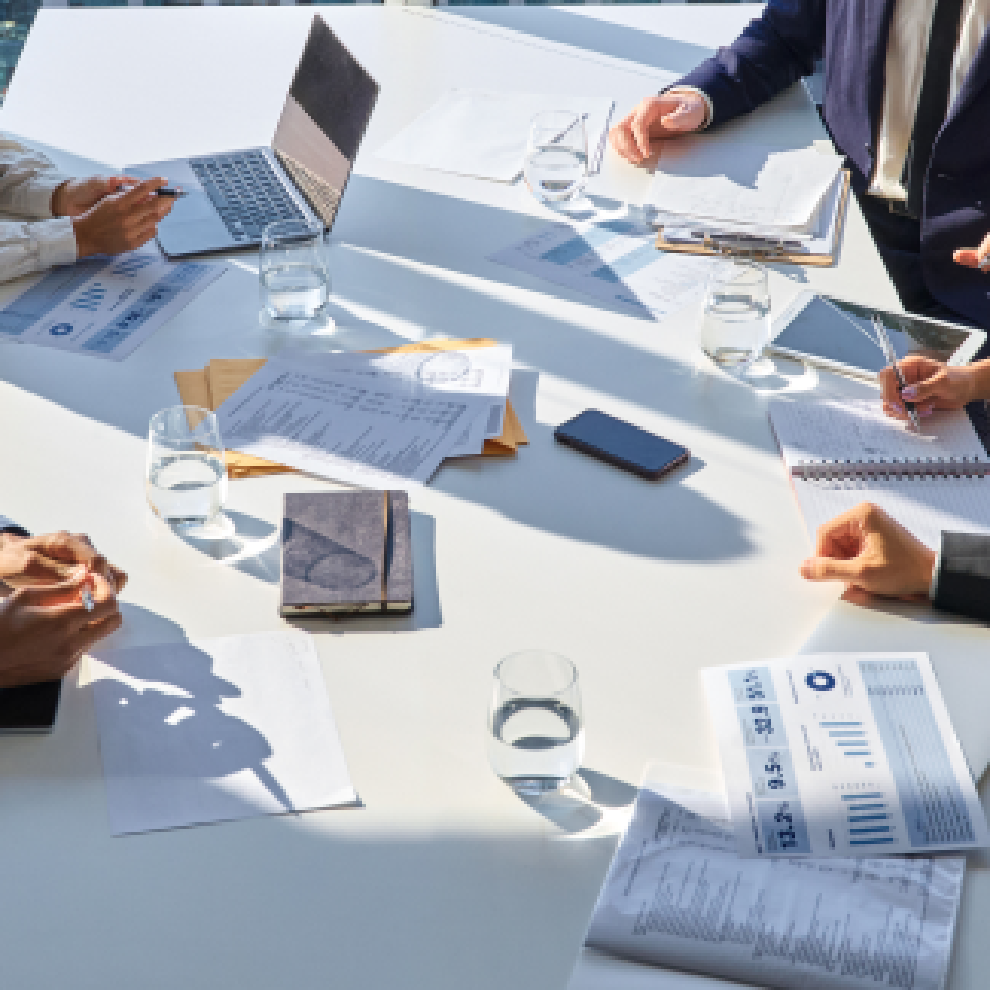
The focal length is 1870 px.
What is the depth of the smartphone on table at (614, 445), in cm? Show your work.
Opposite edges: (566, 422), (678, 467)
Physical span ≈ 13.5 cm
Span in the image = √((678 − 566)² + (467 − 422)²) = 121 px
Depth = focal length × physical span / span in the image = 1870 × 13.5 / 121 = 208.6 cm
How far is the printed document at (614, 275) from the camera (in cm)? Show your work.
Opposite edges: (520, 239), (697, 295)
Physical span ≈ 25.3 cm
Span in the image = √((697 − 520)² + (295 − 239)²) = 186 px
Depth = focal length × physical span / span in the image = 1870 × 25.3 / 186 = 254.4 cm
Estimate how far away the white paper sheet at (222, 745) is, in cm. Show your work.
Opposite edges: (99, 747), (333, 717)
Physical span ≈ 20.5 cm
Span in the image = √((333 − 99)² + (747 − 717)²) = 236 px
Depth = focal length × physical span / span in the image = 1870 × 20.5 / 236 = 162.4 cm
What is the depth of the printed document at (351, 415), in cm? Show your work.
Opposite edges: (243, 384), (480, 448)
Physical span ≈ 28.1 cm
Span in the image = √((480 − 243)² + (448 − 384)²) = 245 px
Depth = focal length × physical span / span in the image = 1870 × 28.1 / 245 = 214.5 cm
